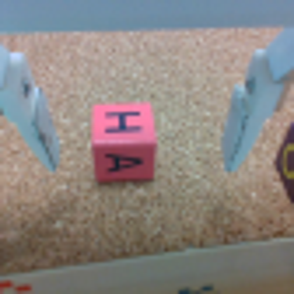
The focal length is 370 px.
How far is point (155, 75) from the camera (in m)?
0.297
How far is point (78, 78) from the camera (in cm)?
29.1
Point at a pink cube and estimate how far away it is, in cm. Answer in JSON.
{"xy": [124, 138], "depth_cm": 20.4}
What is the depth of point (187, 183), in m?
0.227
